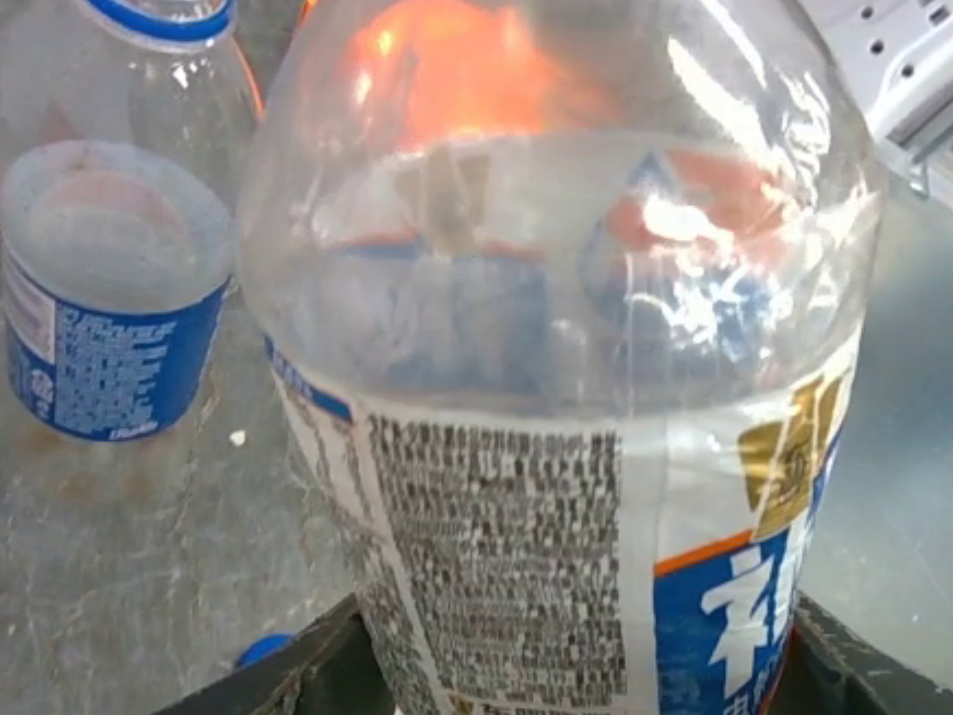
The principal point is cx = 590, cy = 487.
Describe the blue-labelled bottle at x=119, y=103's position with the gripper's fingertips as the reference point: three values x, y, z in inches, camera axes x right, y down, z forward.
(-3.8, -4.0, 1.2)
